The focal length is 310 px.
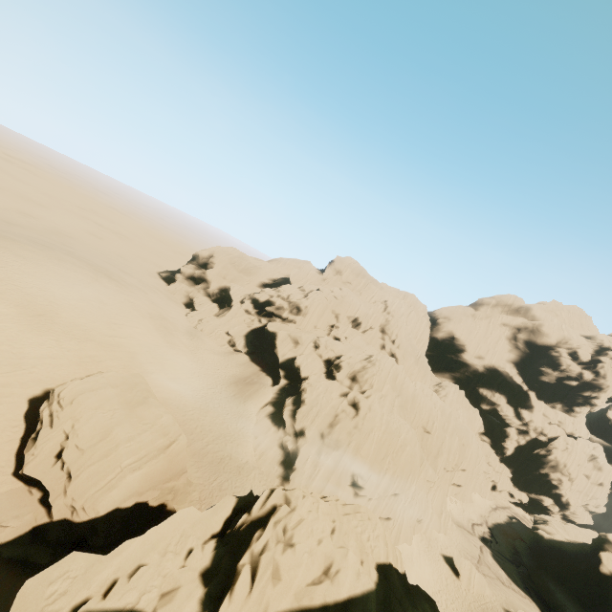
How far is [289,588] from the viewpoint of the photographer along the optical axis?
9656 millimetres

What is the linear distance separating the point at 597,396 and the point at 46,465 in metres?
84.7

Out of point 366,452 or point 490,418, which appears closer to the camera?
point 366,452

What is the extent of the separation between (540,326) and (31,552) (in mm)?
89191

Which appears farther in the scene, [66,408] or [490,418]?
[490,418]

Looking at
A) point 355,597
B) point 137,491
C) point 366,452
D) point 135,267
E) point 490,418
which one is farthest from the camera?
point 135,267

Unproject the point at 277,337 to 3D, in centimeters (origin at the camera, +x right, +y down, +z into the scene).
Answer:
(-470, 518, 5100)

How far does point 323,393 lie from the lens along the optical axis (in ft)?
124

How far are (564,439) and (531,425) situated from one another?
18.5 feet

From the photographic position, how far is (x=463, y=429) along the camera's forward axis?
53.2 metres

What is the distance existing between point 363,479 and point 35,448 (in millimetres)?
26069

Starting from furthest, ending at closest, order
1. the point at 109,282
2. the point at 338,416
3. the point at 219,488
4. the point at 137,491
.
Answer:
the point at 109,282 > the point at 338,416 > the point at 219,488 > the point at 137,491

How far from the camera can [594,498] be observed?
60.3m

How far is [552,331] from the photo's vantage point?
7006 centimetres

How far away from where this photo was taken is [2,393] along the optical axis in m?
19.8

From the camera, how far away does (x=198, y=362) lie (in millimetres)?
42812

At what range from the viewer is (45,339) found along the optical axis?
83.5 ft

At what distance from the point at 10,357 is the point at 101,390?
828cm

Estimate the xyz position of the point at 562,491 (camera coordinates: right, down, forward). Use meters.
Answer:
(48.95, 35.28, 58.34)

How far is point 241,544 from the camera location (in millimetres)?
11672

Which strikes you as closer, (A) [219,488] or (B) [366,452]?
(A) [219,488]

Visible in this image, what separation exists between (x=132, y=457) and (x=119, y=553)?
32.2 ft

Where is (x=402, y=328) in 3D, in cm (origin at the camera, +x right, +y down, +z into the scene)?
(1910, 447, 6081)
